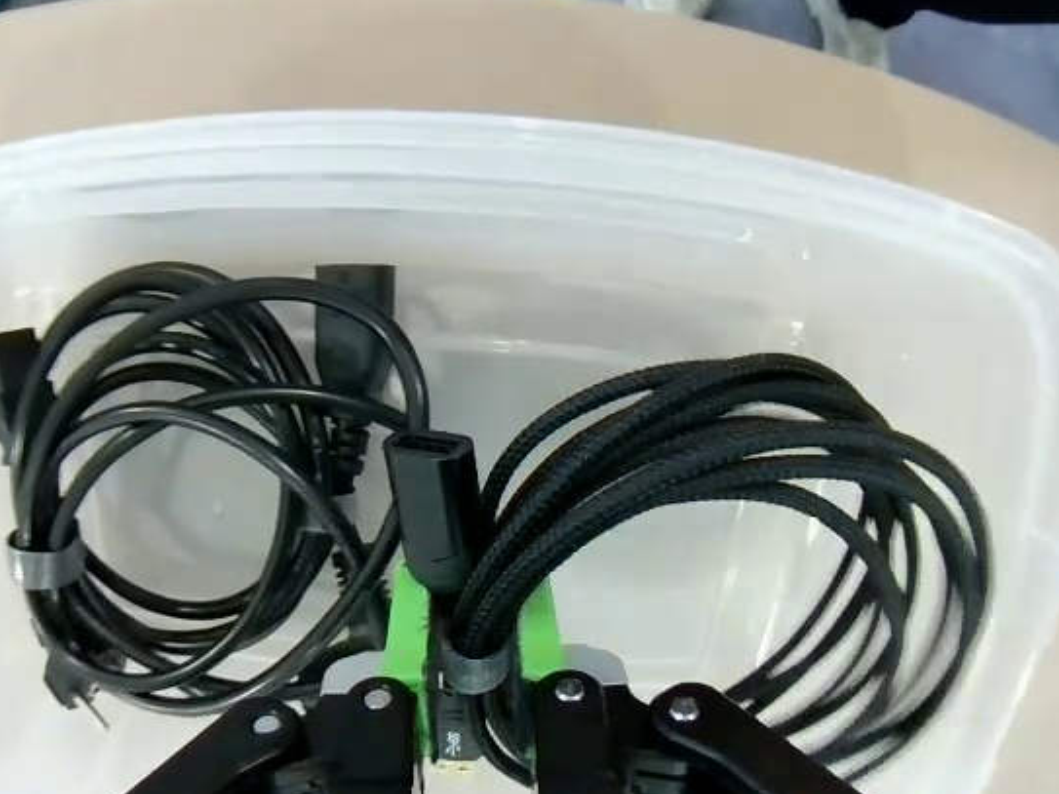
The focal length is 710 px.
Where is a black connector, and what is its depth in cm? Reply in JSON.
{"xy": [431, 465], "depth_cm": 12.4}
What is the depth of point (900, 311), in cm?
20.6
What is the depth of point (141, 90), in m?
0.213
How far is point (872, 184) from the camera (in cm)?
10.1
